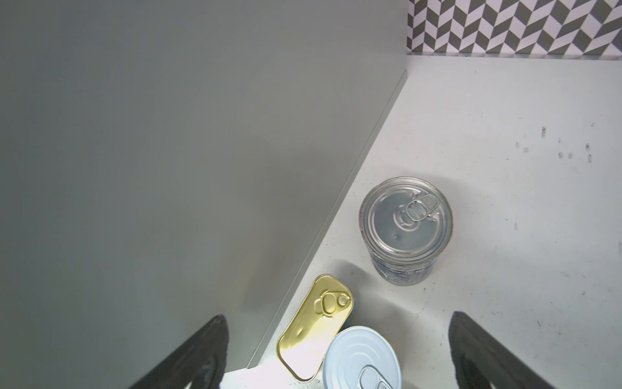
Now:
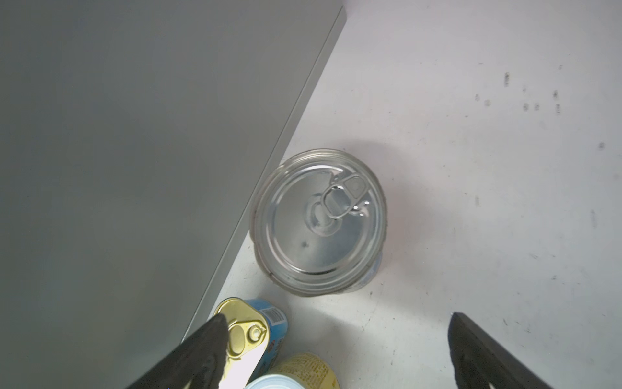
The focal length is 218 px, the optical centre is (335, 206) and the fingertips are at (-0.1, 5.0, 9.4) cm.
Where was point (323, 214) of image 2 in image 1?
[407, 217]
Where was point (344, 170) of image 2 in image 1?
[422, 191]
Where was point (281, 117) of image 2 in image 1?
[357, 150]
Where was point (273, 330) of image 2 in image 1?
[354, 302]
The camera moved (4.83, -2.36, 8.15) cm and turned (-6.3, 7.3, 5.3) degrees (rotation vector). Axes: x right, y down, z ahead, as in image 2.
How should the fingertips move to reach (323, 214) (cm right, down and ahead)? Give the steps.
In image 1: (407, 217)
Lens distortion: small
Corrected for the turn = (407, 217) rotated by (6.3, -7.3, -5.3) degrees = (377, 188)
Disparity in x = 377 - 323 = 54 px
Pixels from centre = 377 - 335 = 42 px
Depth = (focal length × move right - pixels from centre × move ahead) / disparity = (218 × 4.83 - 42 × 8.15) / 54 = (1052.94 - 342.3) / 54 = 710.64 / 54 = 13.2 cm
Right of the camera = (x - centre x) × depth / focal length = (323 - 335) × 13.2 / 218 = -0.7 cm
Down from the camera = (y - centre y) × depth / focal length = (214 - 206) × 13.2 / 218 = 0.5 cm
Offset = (right, down, depth) - fingertips = (-0.7, 0.5, 13.2) - (-0.1, 5.0, 9.4) = (-0.6, -4.5, 3.8) cm
Is that point where the fingertips would close? no
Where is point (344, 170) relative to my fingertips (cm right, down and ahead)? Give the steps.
In image 1: (422, 191)
Lens distortion: small
Corrected for the turn = (422, 191) rotated by (6.3, -7.3, -5.3) degrees = (389, 161)
Disparity in x = 389 - 344 = 45 px
Pixels from centre = 389 - 335 = 54 px
Depth = (focal length × move right - pixels from centre × move ahead) / disparity = (218 × 4.83 - 54 × 8.15) / 45 = (1052.94 - 440.1) / 45 = 612.84 / 45 = 13.6 cm
Right of the camera = (x - centre x) × depth / focal length = (344 - 335) × 13.6 / 218 = 0.6 cm
Down from the camera = (y - centre y) × depth / focal length = (170 - 206) × 13.6 / 218 = -2.2 cm
Offset = (right, down, depth) - fingertips = (0.6, -2.2, 13.6) - (-0.1, 5.0, 9.4) = (0.7, -7.2, 4.2) cm
Is that point where the fingertips would close? no
